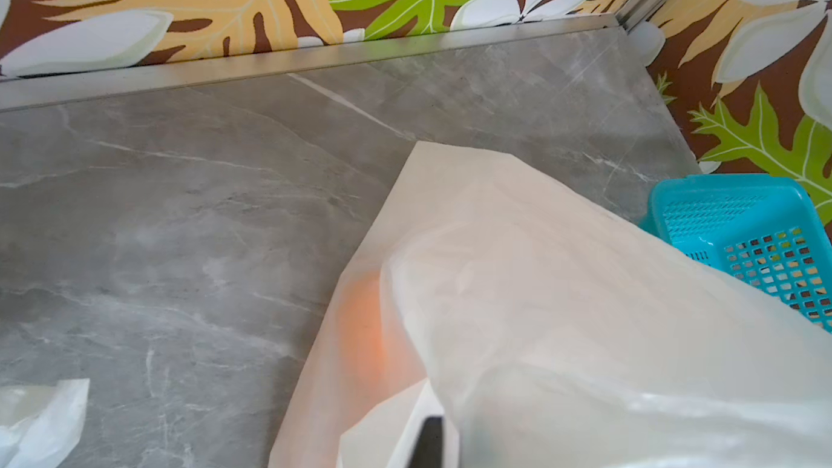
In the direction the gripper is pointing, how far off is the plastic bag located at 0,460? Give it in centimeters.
2.3 centimeters
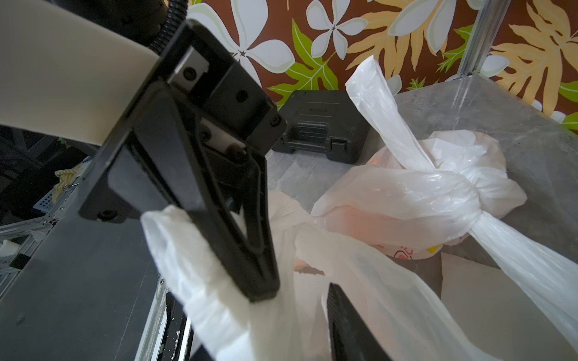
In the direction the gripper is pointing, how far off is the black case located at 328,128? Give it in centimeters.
38.9 centimeters
